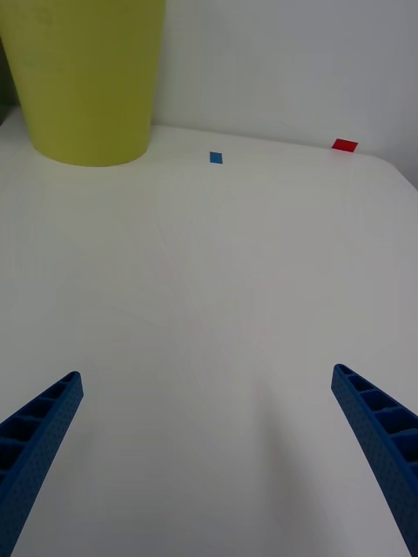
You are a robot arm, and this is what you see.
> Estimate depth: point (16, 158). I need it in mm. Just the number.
433
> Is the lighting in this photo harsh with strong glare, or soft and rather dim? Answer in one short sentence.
The lighting is soft and rather dim.
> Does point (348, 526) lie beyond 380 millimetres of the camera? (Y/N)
N
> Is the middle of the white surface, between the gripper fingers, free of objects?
Yes, it's empty.
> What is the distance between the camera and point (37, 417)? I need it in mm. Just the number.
121
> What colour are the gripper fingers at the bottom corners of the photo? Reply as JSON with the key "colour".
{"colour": "blue"}
